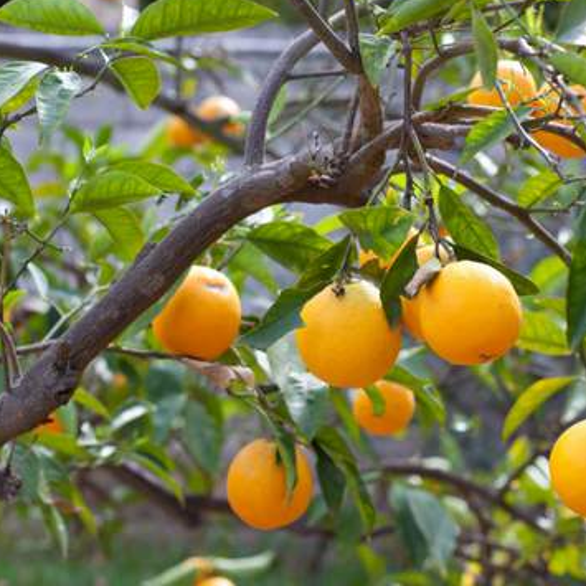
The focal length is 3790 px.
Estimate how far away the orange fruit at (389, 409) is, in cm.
301.5
